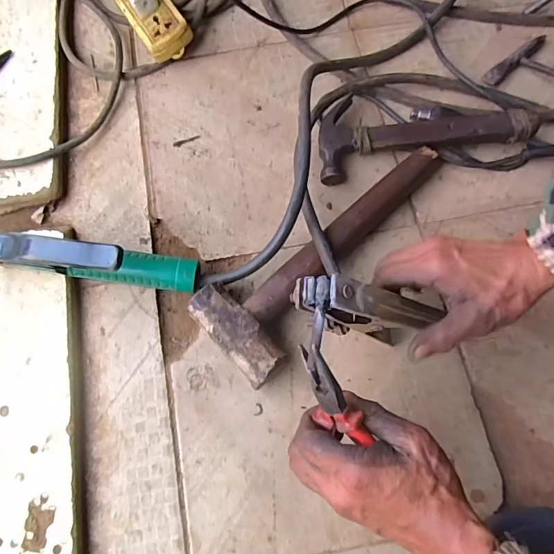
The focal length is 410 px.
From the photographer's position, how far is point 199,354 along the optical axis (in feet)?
1.41

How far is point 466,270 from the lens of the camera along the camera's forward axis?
0.33 meters

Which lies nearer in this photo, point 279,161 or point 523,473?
point 523,473

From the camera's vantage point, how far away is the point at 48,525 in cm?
37.1

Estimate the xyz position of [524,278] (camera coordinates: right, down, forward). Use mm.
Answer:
(190, 1, 326)

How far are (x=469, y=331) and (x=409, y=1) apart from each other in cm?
49.7

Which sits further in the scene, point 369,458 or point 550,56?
point 550,56

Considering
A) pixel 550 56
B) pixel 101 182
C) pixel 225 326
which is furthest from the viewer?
pixel 550 56

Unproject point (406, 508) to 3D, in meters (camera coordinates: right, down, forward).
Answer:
(0.088, 0.157, 0.284)

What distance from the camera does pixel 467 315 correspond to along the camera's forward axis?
1.046ft

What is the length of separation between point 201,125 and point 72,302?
0.27m

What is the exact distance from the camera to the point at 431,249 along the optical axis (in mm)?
341

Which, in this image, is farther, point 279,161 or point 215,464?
point 279,161

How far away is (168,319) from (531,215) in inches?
16.80

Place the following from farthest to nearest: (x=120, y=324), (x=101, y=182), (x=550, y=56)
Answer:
(x=550, y=56)
(x=101, y=182)
(x=120, y=324)

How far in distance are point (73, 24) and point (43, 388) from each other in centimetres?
51.9

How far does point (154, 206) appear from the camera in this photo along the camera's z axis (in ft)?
1.59

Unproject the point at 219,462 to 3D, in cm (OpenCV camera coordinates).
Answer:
(-5.6, 18.0, 39.9)

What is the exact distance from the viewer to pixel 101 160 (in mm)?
507

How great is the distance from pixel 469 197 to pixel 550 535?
1.104 feet

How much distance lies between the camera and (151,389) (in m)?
0.42

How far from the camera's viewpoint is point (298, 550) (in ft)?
1.23

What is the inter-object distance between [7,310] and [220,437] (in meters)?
0.27
